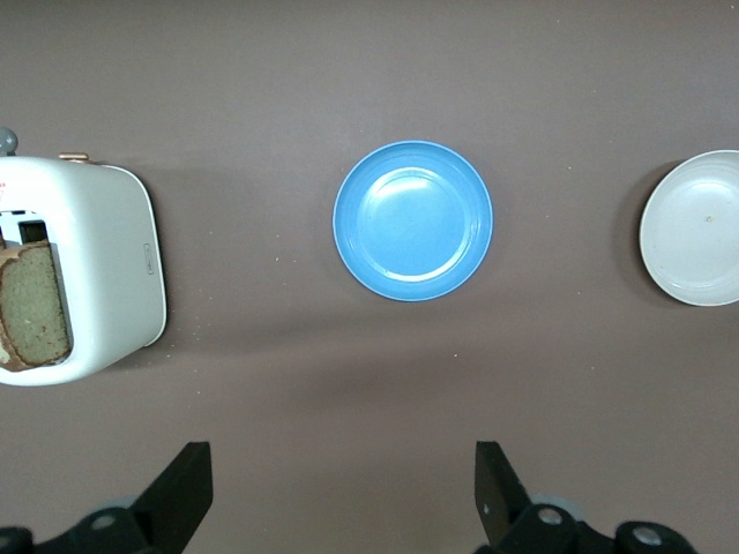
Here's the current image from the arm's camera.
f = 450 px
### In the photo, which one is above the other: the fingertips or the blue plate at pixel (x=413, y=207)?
The blue plate at pixel (x=413, y=207) appears above the fingertips in the photo.

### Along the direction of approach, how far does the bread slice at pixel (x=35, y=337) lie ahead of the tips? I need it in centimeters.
The bread slice at pixel (x=35, y=337) is 22.6 cm ahead.

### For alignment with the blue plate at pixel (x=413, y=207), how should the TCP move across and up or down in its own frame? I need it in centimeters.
Aligning the claw with the blue plate at pixel (x=413, y=207) in the gripper's frame takes 6.1 cm to the right and 12.1 cm up.

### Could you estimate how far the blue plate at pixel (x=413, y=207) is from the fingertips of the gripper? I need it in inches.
approx 17.3 in

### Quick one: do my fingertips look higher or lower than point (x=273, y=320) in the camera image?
The fingertips are lower in the camera image.

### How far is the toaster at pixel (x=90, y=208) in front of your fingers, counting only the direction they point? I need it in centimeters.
It's 28.2 cm.

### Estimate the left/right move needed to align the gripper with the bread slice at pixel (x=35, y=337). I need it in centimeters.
I'd say 28.8 cm to the left.

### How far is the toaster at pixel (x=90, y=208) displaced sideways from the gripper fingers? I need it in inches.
10.5 in to the left or so.

